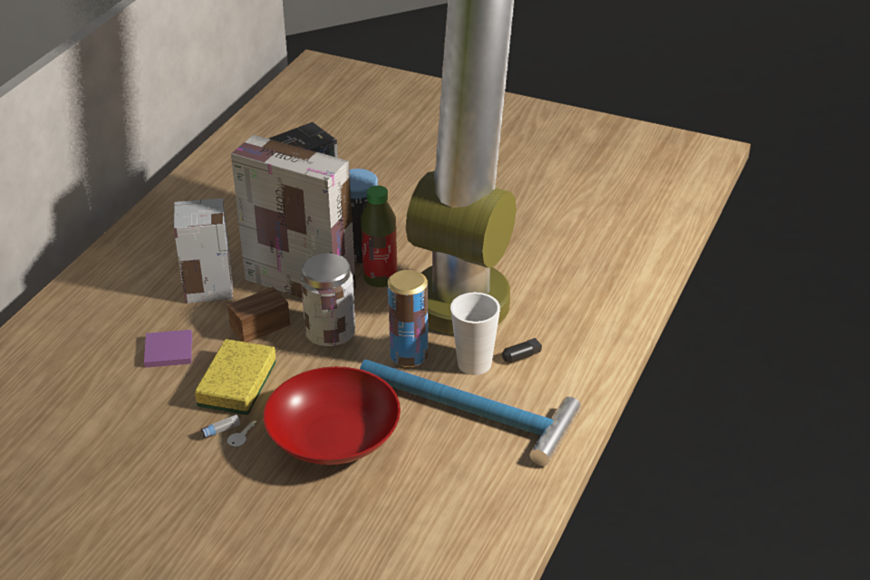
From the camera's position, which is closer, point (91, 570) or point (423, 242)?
point (91, 570)

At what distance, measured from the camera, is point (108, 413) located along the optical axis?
1808 millimetres

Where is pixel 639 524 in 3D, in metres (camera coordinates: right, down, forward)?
(0.417, 0.478, 2.781)

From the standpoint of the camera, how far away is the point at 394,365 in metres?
1.881

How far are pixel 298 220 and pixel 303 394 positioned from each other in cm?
26.0

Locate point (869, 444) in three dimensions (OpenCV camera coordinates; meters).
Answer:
(0.943, 0.335, 2.959)

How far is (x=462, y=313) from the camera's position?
1855mm

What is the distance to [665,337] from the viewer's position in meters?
3.250

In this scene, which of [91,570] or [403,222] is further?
[403,222]

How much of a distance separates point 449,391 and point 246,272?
407 millimetres

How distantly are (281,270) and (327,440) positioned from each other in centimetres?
33.1

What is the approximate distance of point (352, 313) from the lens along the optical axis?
189.8cm

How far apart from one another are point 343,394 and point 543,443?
279 mm

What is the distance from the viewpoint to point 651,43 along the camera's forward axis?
4429 millimetres

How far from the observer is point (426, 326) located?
1.849 metres

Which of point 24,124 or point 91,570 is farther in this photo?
point 24,124

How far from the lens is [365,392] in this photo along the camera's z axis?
5.924 feet
